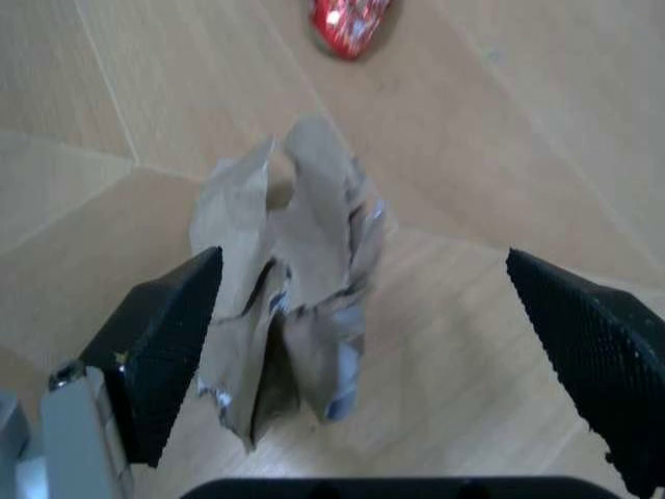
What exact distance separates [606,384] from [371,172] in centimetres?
21.3

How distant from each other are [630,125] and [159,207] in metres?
0.41

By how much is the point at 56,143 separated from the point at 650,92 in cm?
53.2

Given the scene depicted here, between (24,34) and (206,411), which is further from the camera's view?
(24,34)

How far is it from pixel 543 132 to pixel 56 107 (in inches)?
17.08

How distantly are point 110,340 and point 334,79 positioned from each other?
271mm

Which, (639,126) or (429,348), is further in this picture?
(639,126)

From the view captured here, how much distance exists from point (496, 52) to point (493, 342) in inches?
8.22

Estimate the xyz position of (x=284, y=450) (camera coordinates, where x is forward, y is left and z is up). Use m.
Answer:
(0.219, 0.029, -0.098)

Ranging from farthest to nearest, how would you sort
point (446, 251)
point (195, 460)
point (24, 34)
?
point (24, 34), point (446, 251), point (195, 460)

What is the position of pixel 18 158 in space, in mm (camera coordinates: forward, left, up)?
(284, 266, 59)

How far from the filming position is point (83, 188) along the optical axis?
276 mm

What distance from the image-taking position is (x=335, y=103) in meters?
0.30

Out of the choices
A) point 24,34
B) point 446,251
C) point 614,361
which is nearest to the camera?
point 614,361

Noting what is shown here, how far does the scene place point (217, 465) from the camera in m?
0.22

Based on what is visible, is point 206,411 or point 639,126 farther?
point 639,126

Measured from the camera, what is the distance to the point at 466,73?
0.31 metres

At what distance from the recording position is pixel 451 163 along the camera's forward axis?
28.1 centimetres

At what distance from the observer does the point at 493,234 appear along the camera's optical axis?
0.26 metres

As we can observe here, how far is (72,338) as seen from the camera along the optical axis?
24.0cm

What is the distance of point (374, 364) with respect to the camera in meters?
0.23

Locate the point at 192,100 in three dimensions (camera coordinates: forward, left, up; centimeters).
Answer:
(30.0, 12.2, 10.2)

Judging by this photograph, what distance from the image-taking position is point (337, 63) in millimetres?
310
